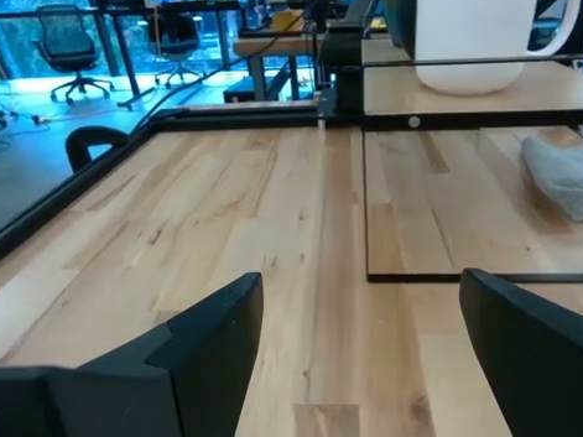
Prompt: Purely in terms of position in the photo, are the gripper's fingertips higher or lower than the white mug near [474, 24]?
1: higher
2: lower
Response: 2

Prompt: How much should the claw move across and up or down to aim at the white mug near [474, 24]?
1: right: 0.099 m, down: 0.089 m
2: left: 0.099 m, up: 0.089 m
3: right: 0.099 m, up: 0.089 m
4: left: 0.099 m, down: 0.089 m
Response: 3

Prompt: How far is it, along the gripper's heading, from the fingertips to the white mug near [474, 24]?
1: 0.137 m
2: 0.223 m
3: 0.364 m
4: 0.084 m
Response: 2

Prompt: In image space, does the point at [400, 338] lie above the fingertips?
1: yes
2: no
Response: 2

